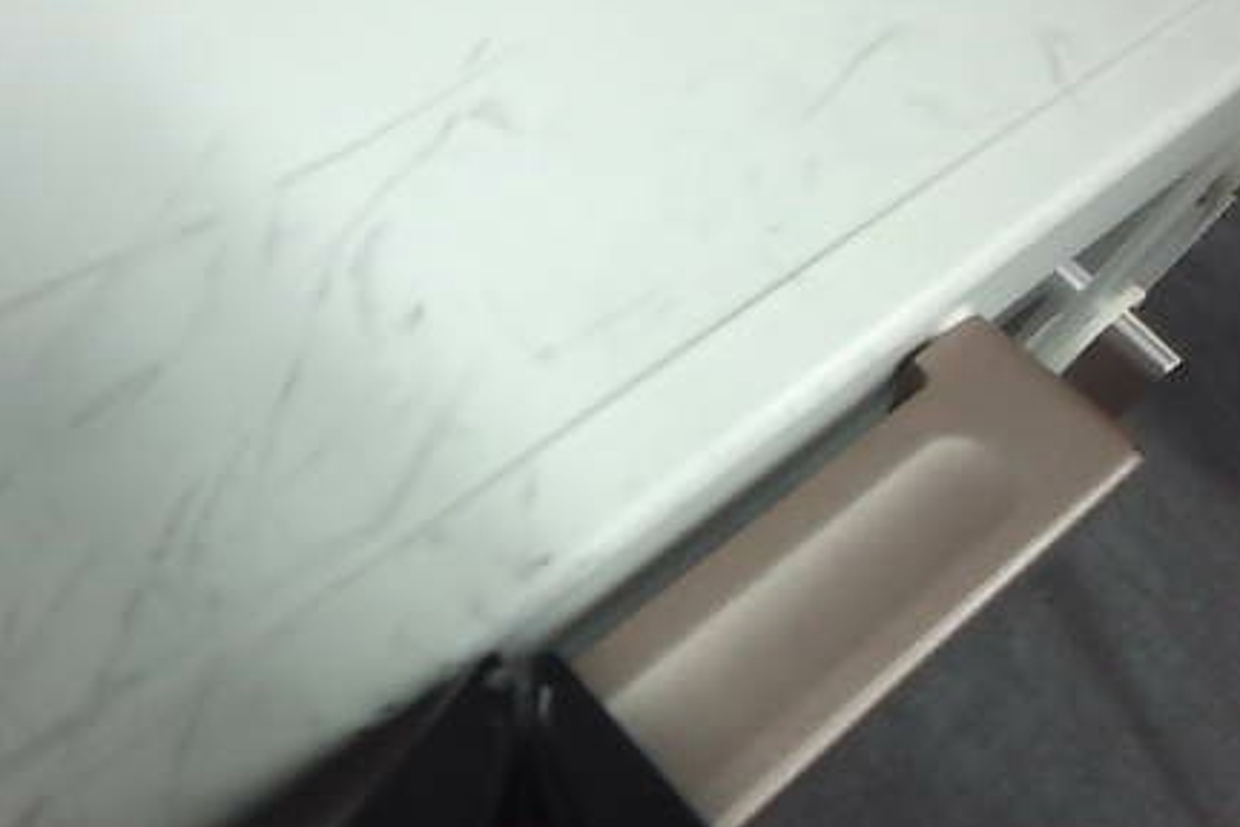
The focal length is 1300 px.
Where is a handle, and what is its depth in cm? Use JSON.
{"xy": [736, 676], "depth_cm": 13.6}
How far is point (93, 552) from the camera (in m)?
0.121
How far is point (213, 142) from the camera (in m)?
0.146
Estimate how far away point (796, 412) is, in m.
0.140
